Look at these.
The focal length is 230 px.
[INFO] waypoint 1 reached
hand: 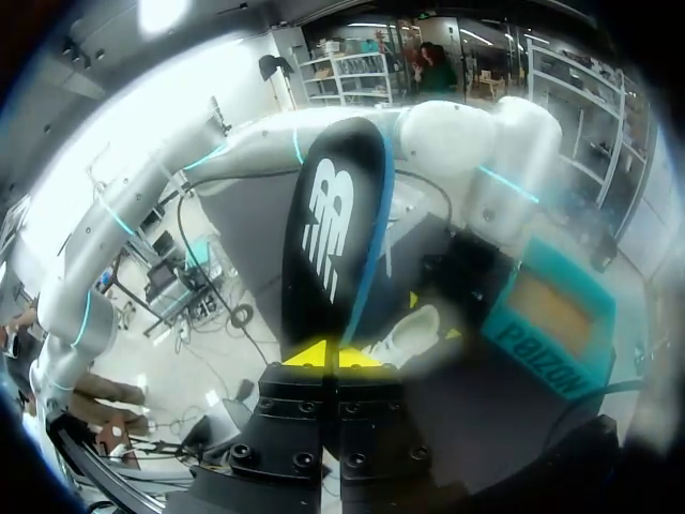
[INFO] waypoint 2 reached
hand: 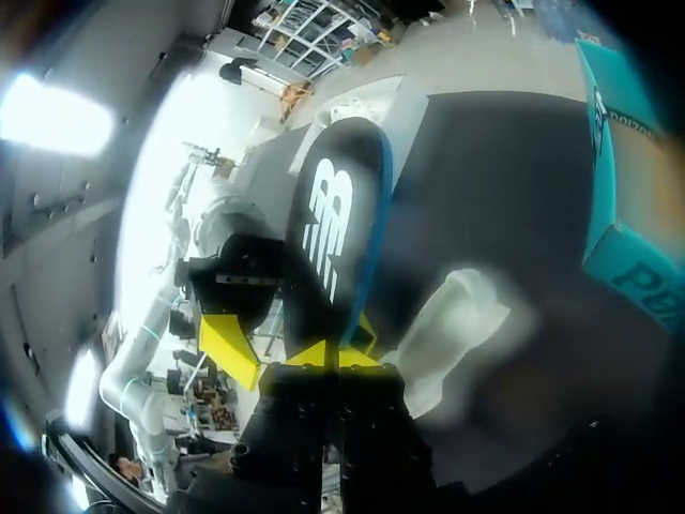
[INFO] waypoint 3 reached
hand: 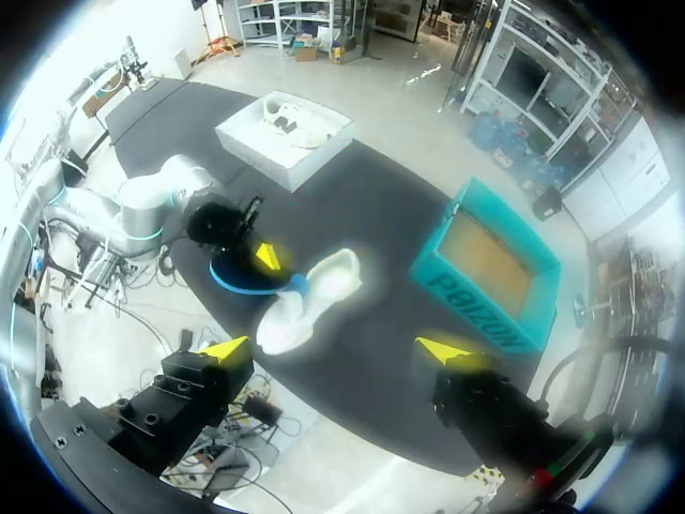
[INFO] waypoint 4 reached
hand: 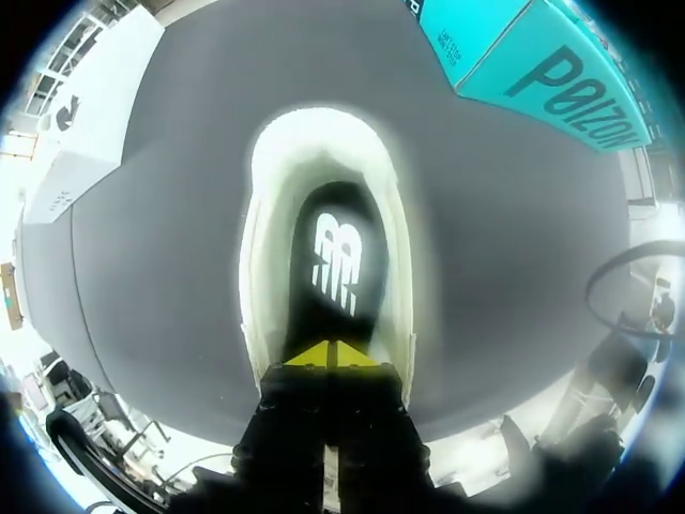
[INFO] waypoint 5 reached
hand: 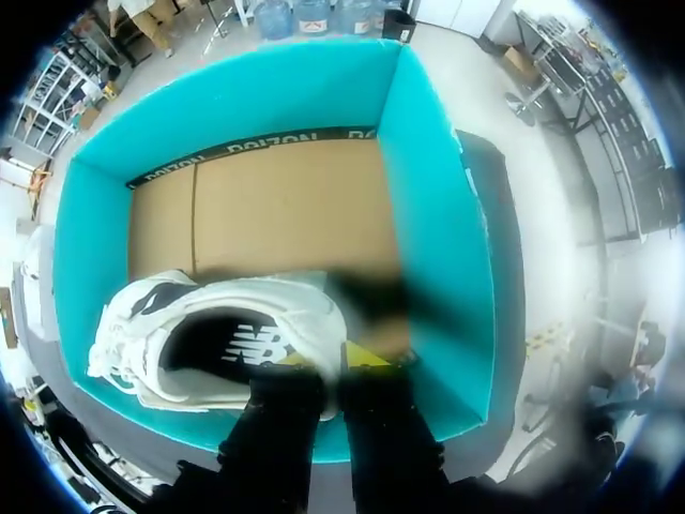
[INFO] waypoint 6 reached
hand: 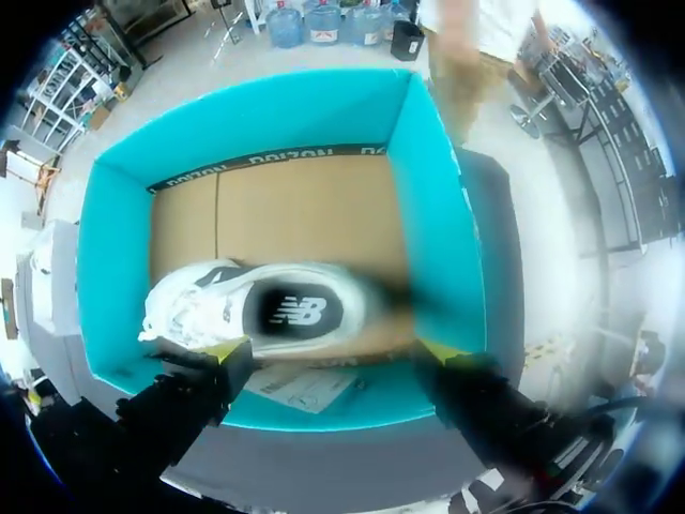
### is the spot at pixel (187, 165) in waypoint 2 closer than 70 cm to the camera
No

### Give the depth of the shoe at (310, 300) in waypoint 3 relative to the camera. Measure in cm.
Estimated at 46.2 cm.

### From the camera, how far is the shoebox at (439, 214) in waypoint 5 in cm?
Roughly 14.8 cm.

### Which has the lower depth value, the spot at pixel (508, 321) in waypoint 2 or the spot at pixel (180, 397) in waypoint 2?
The spot at pixel (508, 321) in waypoint 2 is closest.

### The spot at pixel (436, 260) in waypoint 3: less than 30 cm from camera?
No

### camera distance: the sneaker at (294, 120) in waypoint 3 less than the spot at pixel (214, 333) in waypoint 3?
Yes

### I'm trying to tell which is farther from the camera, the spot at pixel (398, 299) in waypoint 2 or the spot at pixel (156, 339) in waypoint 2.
I'd go with the spot at pixel (156, 339) in waypoint 2.

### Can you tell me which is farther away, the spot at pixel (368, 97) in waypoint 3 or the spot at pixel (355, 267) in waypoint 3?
The spot at pixel (368, 97) in waypoint 3 is the farther one.

